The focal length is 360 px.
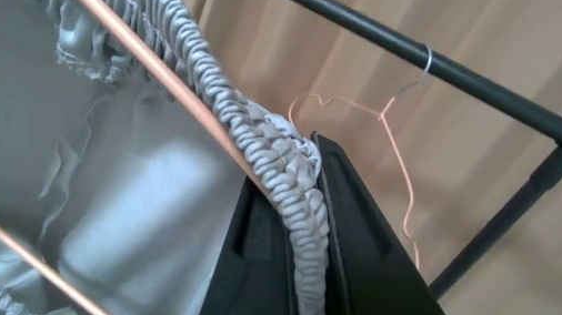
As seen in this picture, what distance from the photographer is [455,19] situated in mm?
484

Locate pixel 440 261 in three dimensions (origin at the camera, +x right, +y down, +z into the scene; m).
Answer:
(0.277, 0.181, 0.625)

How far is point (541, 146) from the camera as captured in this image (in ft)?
1.691

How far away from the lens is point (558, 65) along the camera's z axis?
0.457 meters

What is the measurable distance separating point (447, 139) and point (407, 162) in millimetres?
70

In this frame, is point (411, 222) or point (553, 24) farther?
point (411, 222)

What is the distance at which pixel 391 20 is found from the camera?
507 mm

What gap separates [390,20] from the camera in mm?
507

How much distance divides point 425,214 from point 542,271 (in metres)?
0.195

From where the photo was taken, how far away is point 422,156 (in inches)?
22.52

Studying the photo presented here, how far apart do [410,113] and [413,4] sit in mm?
155

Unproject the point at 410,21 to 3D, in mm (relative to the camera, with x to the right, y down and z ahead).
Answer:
(180, -189, 503)

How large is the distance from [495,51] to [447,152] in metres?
0.156

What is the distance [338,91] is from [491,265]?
38.4cm

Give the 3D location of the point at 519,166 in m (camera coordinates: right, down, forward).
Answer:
(0.350, 0.014, 0.531)

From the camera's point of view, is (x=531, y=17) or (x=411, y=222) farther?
(x=411, y=222)

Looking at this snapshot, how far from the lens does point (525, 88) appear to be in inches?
18.98

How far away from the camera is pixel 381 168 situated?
1.988ft

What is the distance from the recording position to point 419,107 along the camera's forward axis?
546 mm

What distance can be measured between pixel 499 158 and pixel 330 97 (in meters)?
0.266
